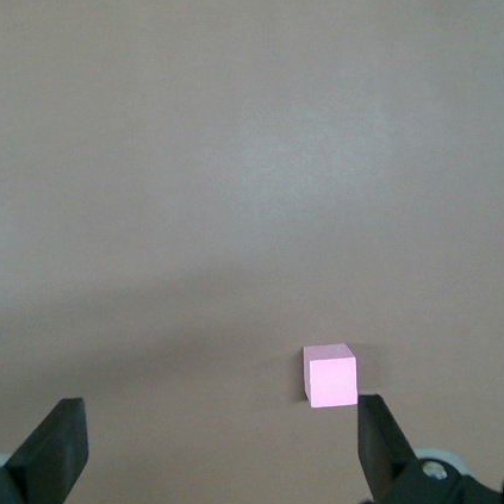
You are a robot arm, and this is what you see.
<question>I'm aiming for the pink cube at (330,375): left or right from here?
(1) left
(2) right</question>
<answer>(2)</answer>
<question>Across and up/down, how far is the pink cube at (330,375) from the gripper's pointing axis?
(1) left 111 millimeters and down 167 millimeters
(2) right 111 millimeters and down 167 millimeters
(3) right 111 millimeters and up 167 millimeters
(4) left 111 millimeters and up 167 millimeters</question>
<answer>(2)</answer>
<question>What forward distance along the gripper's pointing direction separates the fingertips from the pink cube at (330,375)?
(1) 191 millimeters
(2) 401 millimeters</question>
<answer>(2)</answer>
